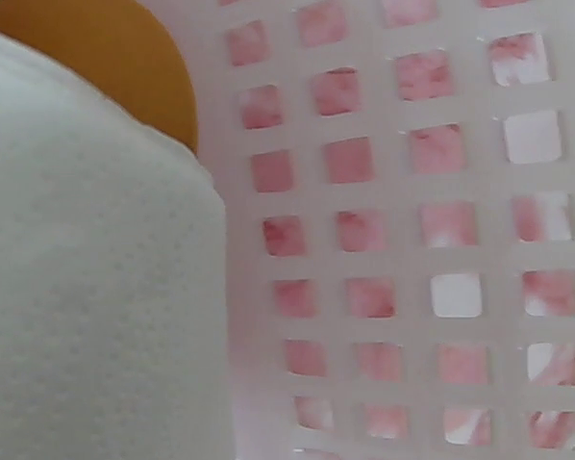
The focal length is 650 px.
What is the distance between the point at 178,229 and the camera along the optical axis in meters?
0.07

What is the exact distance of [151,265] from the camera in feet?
0.22

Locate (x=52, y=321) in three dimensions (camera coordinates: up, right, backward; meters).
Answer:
(-0.009, -0.022, -0.059)

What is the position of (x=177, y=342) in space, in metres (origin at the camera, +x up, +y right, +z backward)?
(-0.013, -0.012, -0.072)

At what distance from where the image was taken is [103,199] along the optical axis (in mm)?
62

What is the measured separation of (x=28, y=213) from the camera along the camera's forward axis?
5.7 centimetres

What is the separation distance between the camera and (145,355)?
0.07 meters

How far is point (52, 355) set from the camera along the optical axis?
5.9cm

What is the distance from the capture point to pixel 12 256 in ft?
0.18

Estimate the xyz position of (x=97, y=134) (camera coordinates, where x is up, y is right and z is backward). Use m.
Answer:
(0.009, -0.018, -0.061)

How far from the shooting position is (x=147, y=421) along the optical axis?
6.9 centimetres

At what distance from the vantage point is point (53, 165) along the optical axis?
5.8 centimetres
